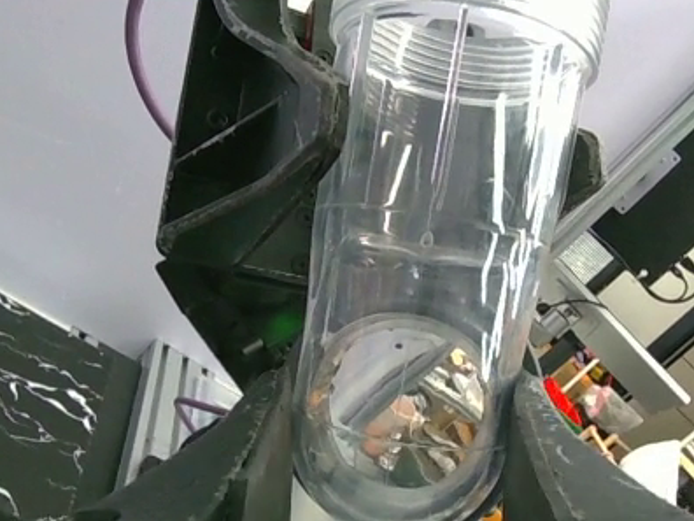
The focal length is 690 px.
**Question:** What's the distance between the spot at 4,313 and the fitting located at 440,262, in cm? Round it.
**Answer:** Estimated: 71 cm.

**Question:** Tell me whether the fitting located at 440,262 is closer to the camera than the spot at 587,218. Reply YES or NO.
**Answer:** YES

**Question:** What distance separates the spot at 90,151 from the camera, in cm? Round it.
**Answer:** 76 cm or so.

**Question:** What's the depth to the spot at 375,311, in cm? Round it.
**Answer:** 13 cm, roughly.

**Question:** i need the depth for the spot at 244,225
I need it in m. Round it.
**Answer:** Roughly 0.16 m from the viewpoint.

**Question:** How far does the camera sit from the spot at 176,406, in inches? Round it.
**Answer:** I'd say 32 in.

